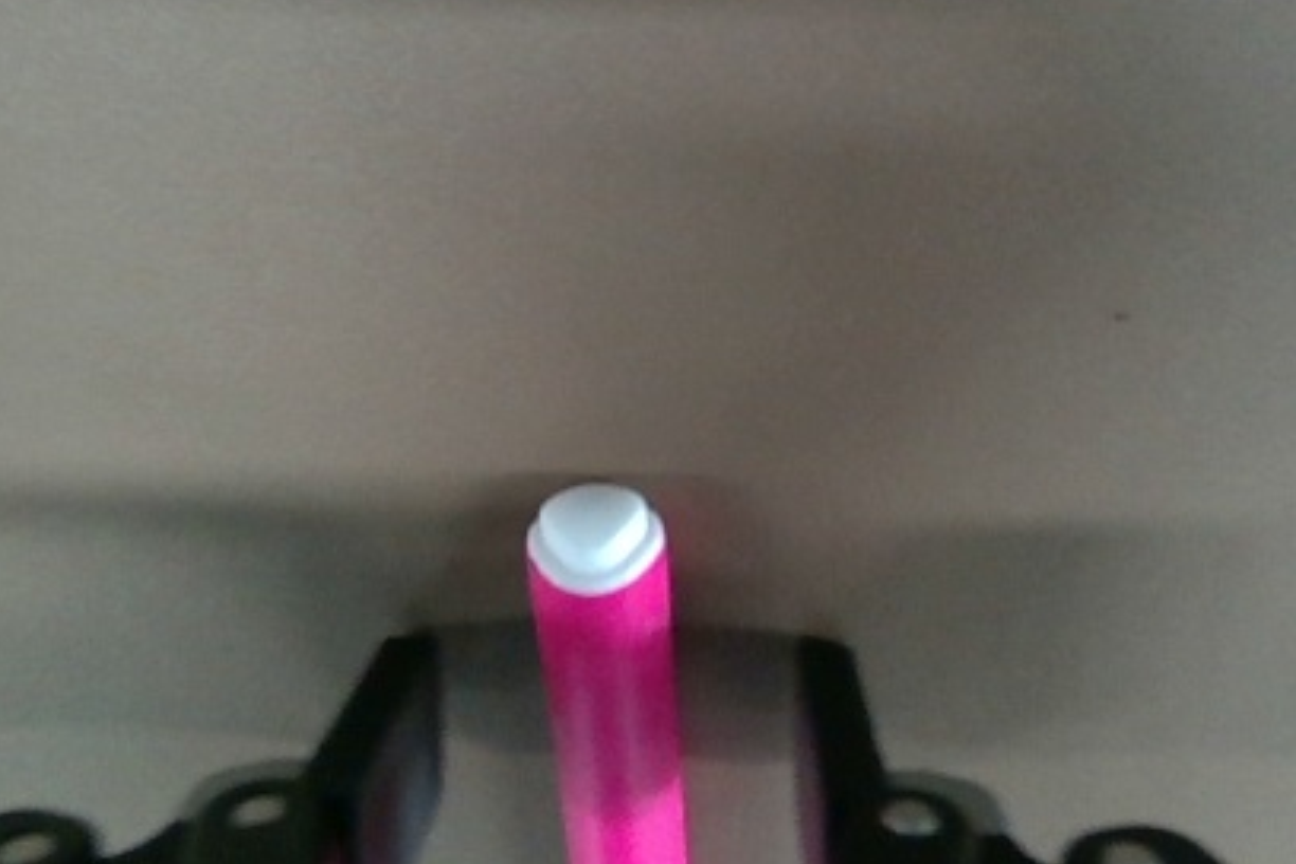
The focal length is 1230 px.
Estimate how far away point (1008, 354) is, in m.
0.135
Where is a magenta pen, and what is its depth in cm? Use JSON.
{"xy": [598, 535], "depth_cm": 13.9}
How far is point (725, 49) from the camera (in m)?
0.121
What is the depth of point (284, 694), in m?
0.159
